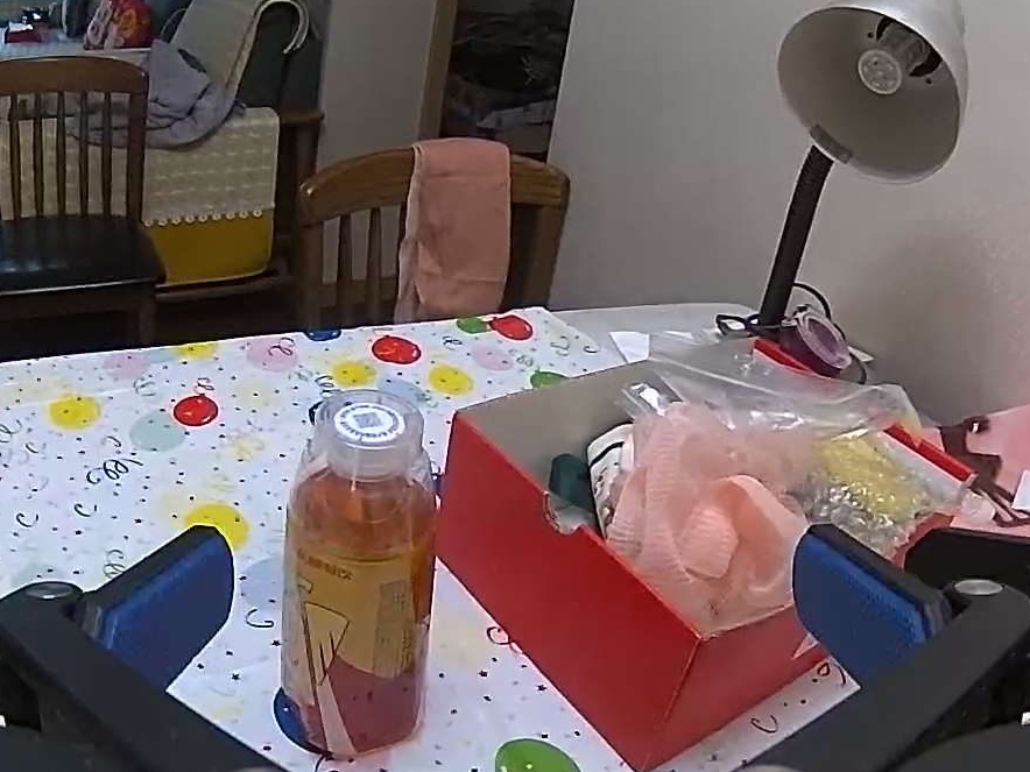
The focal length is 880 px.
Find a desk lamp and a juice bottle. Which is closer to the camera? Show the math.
Desk lamp: at (875, 77), depth: about 56.2 cm
Juice bottle: at (358, 535), depth: about 33.1 cm
Depths: 33.1 < 56.2
Closer to the camera: juice bottle
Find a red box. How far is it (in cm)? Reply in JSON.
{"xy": [655, 687], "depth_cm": 38.0}
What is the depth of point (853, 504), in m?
0.464
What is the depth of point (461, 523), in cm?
50.4
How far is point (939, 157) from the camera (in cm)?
53.8
